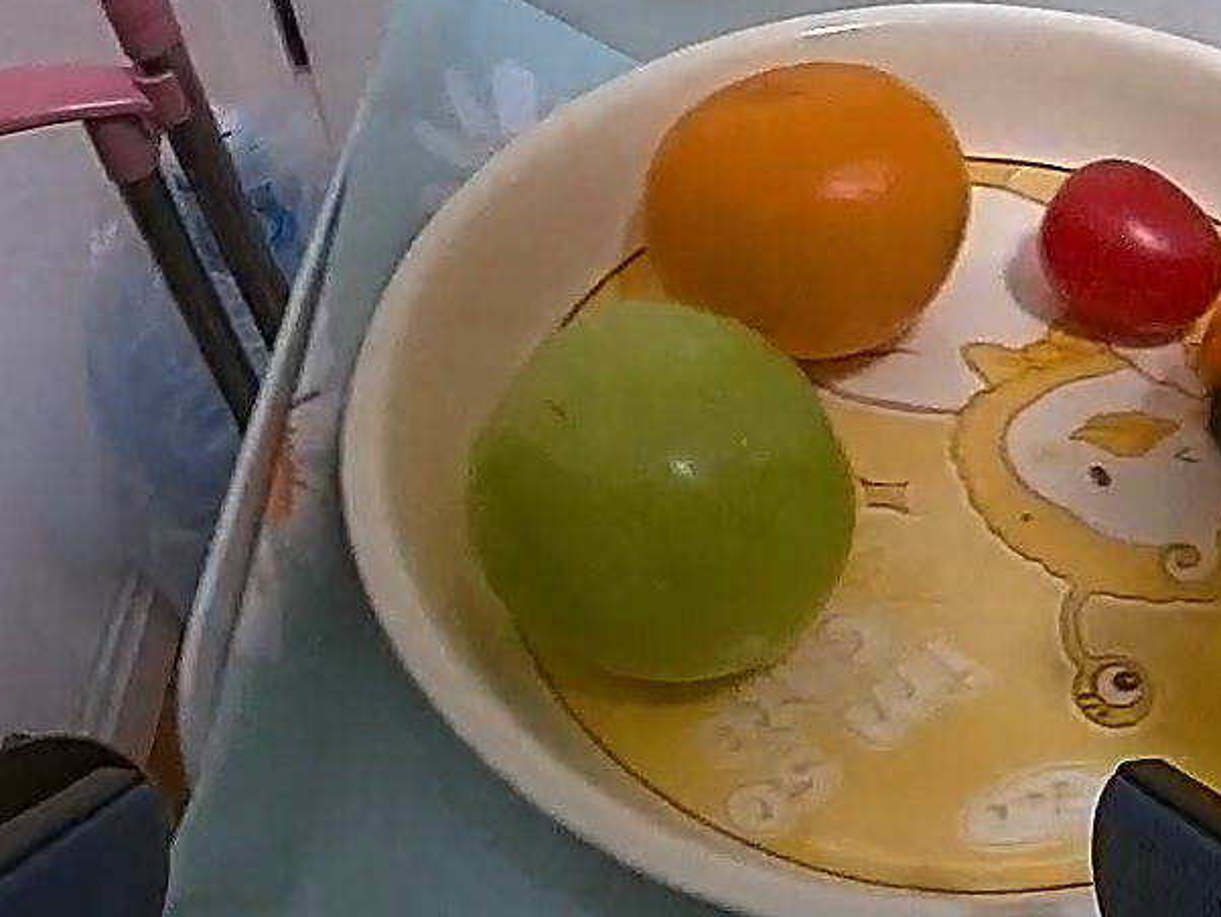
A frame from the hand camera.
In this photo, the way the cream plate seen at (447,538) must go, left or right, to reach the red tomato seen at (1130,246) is right.
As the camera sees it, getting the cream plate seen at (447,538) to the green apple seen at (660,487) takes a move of 3 centimetres to the right, 1 centimetre up and 3 centimetres back.
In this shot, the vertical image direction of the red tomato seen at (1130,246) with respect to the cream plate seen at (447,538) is up.
